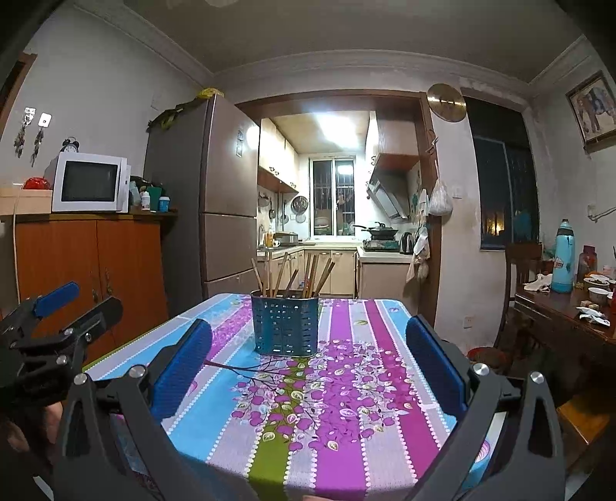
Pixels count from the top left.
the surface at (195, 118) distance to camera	1076 mm.
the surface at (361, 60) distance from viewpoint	1420 mm.
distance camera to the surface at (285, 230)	3907 mm.
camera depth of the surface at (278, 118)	2415 mm.
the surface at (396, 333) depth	599 mm.
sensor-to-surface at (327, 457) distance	220 mm.
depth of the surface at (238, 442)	240 mm.
